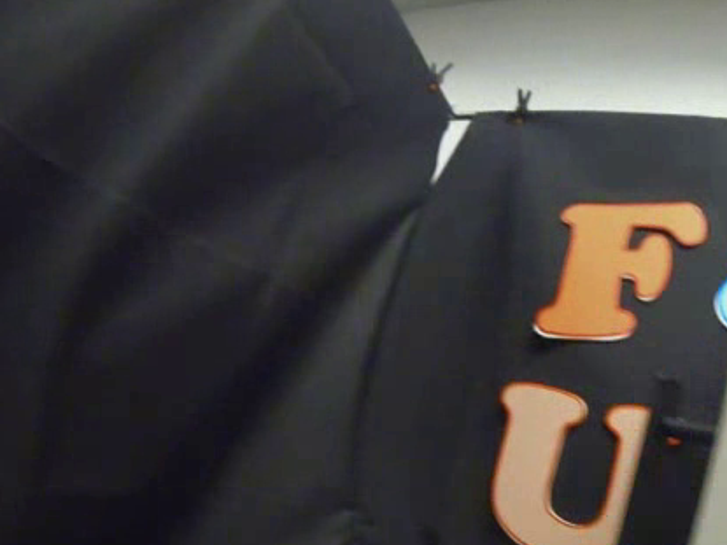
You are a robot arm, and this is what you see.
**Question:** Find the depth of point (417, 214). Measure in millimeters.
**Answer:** Roughly 1093 mm from the viewpoint.

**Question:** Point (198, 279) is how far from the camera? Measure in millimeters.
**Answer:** Around 757 mm.

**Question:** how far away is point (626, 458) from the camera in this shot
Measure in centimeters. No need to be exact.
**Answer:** Point (626, 458) sits about 75 cm away.

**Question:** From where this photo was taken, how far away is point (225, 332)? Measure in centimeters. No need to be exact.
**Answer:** Maybe 80 cm.

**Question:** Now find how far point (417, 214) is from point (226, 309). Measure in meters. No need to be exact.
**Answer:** Roughly 0.46 m in a straight line.

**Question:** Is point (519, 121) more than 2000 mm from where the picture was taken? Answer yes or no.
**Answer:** No

